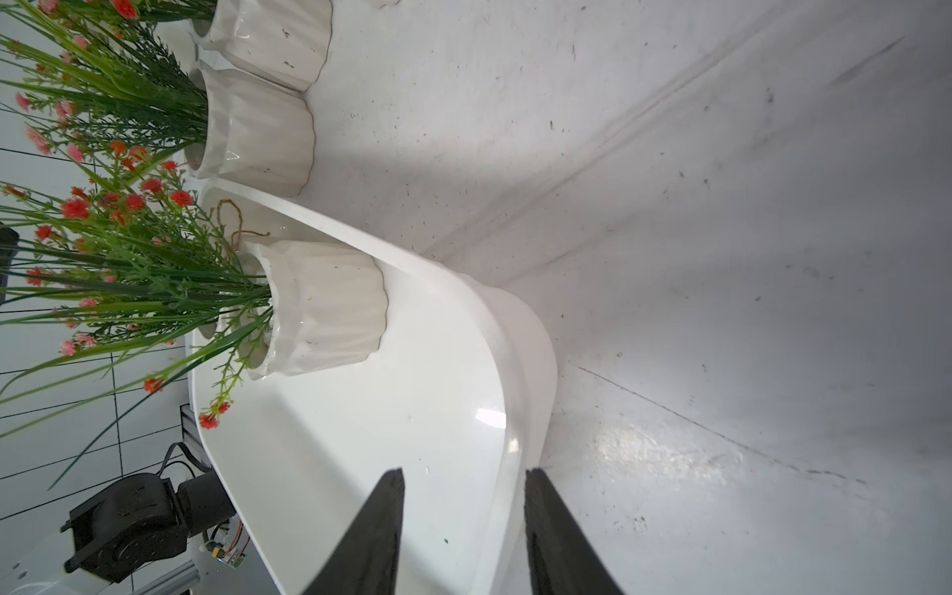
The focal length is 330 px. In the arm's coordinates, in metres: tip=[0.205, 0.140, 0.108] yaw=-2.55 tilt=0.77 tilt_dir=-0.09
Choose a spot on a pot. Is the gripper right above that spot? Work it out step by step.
Pot: at (272, 35)
Going straight down, the gripper lands at: (501, 459)
Gap right in the picture ≈ -0.218 m
Gap up in the picture ≈ 0.235 m
Picture right, in the arm's axes = (cos(yaw), sin(yaw)) = (cos(-2.55), sin(-2.55)) = (-0.830, -0.558)
Picture up, in the arm's axes = (-sin(yaw), cos(yaw)) = (0.558, -0.830)
Move = gap right × picture right + gap up × picture up = -0.218 × (-0.830, -0.558) + 0.235 × (0.558, -0.830) = (0.312, -0.073) m
Target = tip + move = (0.205, 0.140) + (0.312, -0.073) = (0.517, 0.067) m
Length of the move = √(0.312² + (-0.073)²) = 0.320 m
Lined up (within 0.02 m)? 0.320 ≥ 0.02, so no
